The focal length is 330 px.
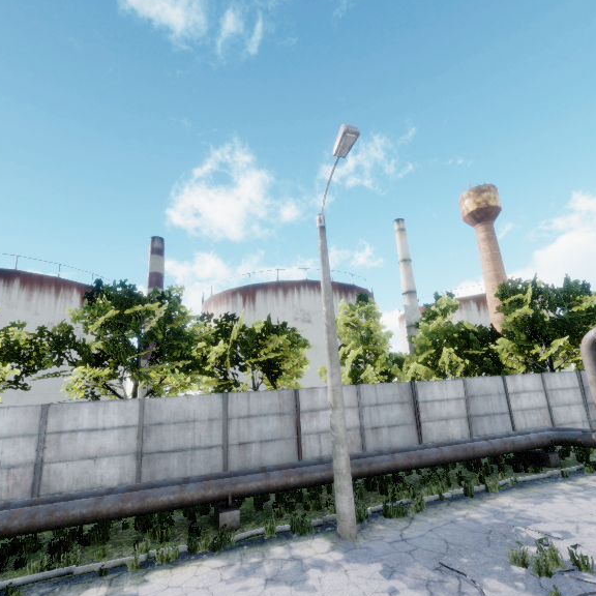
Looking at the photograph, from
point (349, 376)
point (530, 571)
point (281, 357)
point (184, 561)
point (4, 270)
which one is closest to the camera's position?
point (530, 571)

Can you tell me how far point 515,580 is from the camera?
5.85m

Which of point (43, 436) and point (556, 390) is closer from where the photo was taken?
point (43, 436)

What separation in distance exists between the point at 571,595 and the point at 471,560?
5.40 feet

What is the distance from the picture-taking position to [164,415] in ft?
38.5

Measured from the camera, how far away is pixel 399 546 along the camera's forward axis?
7423 mm

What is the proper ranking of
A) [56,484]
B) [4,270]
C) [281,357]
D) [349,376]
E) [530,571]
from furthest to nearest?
[4,270] → [281,357] → [349,376] → [56,484] → [530,571]

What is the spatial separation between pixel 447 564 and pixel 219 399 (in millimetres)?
8630

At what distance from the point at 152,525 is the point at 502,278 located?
72.6 meters

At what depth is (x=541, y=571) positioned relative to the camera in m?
5.99

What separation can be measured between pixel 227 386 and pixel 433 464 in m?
10.1

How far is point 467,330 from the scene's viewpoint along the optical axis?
19.7 metres

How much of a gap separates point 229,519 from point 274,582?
301 centimetres

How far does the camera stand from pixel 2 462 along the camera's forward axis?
1011cm

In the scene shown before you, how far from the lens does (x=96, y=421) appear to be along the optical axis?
11.2 meters

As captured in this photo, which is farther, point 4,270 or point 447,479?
point 4,270

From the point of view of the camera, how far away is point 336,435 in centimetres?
862

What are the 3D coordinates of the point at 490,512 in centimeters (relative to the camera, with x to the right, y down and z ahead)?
(542, 606, 900)

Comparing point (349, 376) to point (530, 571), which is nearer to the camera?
point (530, 571)

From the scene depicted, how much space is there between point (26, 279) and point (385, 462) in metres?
82.6

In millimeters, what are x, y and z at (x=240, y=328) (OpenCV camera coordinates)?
(-3087, 1736, 17823)

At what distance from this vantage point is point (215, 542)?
781 cm

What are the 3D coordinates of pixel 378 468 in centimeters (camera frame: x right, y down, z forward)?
(265, 567, 1068)
